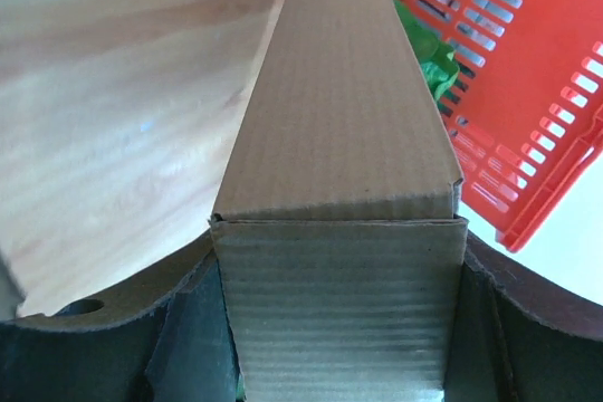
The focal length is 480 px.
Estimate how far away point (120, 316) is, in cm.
6.5
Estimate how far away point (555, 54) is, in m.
0.442
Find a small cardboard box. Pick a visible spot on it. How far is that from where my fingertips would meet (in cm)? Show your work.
Where the fingertips would meet: pixel (341, 210), depth ≈ 14.9 cm
Small cardboard box: pixel (338, 229), depth ≈ 9.6 cm
Forward = object depth - fingertip depth = 9.6 - 14.9 = -5.3 cm
Right of the fingertips ≈ 0.0 cm
Down from the fingertips ≈ -0.2 cm
Total distance = √(forward² + right² + down²) = √((-5.3)² + 0.0² + (-0.2)²) = 5.3 cm
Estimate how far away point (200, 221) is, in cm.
35.6
